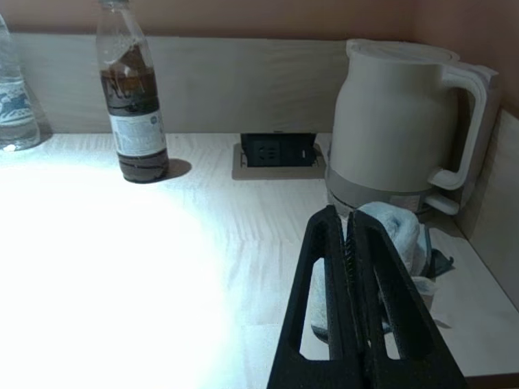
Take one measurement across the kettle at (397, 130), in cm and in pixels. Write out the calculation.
Actual size ≈ 16.9 cm
Edges: (334, 121), (487, 143)
Apparent size = √((487 - 334)² + (143 - 121)²) = 155 px
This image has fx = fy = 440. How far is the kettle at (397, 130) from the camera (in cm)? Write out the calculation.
Depth = focal length · actual size / apparent size = 440 · 16.9 / 155 = 48.0 cm
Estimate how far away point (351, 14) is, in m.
0.676
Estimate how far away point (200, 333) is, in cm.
37.5
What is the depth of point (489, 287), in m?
0.443
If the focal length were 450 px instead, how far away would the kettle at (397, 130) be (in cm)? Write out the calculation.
Depth = focal length · actual size / apparent size = 450 · 16.9 / 155 = 49.1 cm
